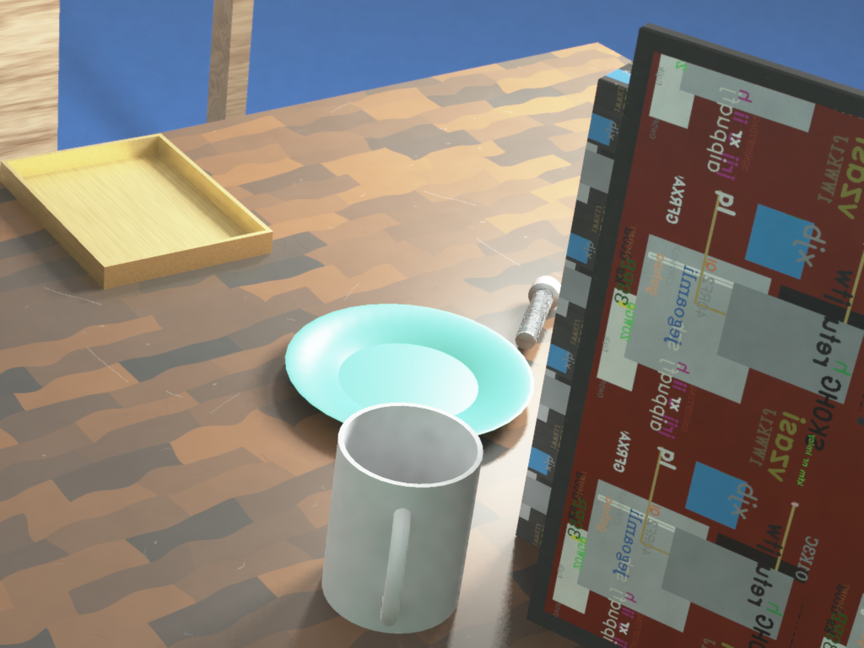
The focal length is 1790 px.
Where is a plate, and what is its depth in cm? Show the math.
Pixel: (409, 364)
Edge pixels: (286, 355), (532, 377)
Size in the image = sqrt((532 - 286)**2 + (377 - 355)**2) = 247 px
True size ~ 17.6 cm
Depth = focal length * true size / size in the image = 1790 * 17.6 / 247 = 127.5 cm
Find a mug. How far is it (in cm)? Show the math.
Pixel: (399, 525)
Edge pixels: (330, 506), (470, 529)
Size in the image = sqrt((470 - 330)**2 + (529 - 506)**2) = 142 px
True size ~ 8.2 cm
Depth = focal length * true size / size in the image = 1790 * 8.2 / 142 = 103.4 cm
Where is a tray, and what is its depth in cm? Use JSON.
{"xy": [134, 209], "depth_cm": 145.0}
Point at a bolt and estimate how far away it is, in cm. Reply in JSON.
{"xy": [537, 310], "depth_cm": 135.5}
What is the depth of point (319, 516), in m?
1.137
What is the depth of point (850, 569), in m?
0.832
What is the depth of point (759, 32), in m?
4.429
